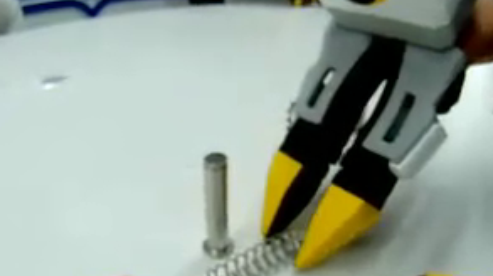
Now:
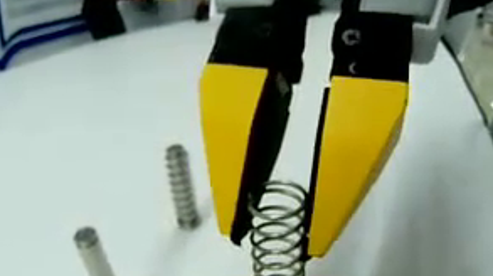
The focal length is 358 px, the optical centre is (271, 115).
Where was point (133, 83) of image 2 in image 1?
[234, 50]
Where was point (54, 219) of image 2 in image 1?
[151, 155]
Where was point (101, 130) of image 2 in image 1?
[203, 86]
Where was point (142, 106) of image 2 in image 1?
[243, 72]
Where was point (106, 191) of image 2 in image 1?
[207, 139]
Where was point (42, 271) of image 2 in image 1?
[134, 200]
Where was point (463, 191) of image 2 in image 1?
out of view
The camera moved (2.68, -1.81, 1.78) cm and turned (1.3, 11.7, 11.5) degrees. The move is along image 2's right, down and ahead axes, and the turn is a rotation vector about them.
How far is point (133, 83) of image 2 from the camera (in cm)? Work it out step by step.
Match in image 1: (234, 50)
Lens distortion: too large to triangulate
Depth by eye ≈ 59.0 cm
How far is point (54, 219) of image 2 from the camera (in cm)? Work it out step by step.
Match in image 1: (151, 155)
Lens distortion: too large to triangulate
Depth by eye ≈ 23.1 cm
